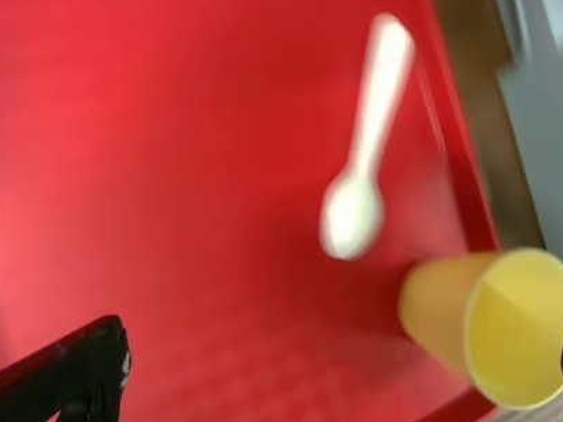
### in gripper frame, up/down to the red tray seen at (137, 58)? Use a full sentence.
The gripper's vertical error to the red tray, expressed in its own frame, is 2.4 cm up.

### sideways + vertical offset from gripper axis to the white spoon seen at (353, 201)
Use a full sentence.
It's 0.3 cm right and 6.2 cm down in the gripper's frame.

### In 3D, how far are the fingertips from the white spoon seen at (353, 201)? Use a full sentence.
The straight-line distance between the gripper tips and the white spoon is 18.4 cm.

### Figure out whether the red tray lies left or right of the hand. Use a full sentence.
Horizontally, the red tray is offset from the gripper to the left.

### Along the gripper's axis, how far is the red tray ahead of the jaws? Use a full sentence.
For the fingertips to be even with the red tray, the arm must advance 17.7 cm.

